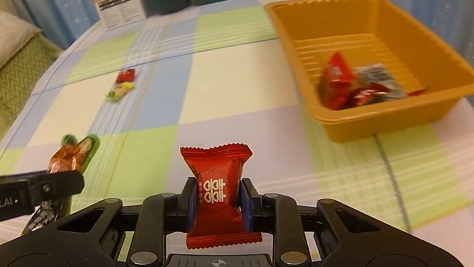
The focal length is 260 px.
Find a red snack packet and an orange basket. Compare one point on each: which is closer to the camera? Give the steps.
Red snack packet: at (216, 167), depth ≈ 13.6 cm
Orange basket: at (368, 28), depth ≈ 36.5 cm
Compare the depths: 13.6 < 36.5
Closer: red snack packet
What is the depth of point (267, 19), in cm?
47.0
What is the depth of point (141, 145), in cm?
29.9
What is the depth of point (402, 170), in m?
0.20
